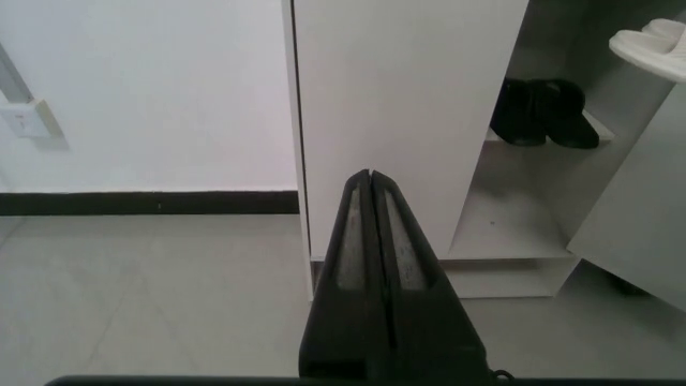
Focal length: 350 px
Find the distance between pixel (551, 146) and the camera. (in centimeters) Approximately 68.8 cm.
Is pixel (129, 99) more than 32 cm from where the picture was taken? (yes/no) Yes.
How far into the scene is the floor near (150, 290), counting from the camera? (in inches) It's 28.6 in away.
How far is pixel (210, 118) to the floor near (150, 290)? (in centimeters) About 37.6 cm.
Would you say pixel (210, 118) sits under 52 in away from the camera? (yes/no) Yes.
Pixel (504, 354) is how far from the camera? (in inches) Somewhere near 25.2 in.
